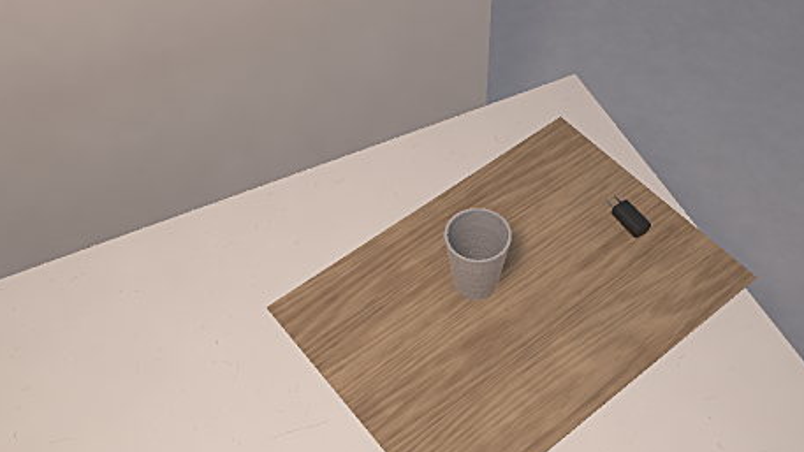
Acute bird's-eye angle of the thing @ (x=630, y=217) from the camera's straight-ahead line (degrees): 28 degrees
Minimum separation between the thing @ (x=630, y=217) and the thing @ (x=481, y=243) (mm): 162 mm
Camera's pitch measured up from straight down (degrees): 36 degrees
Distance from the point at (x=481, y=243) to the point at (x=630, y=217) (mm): 188 mm
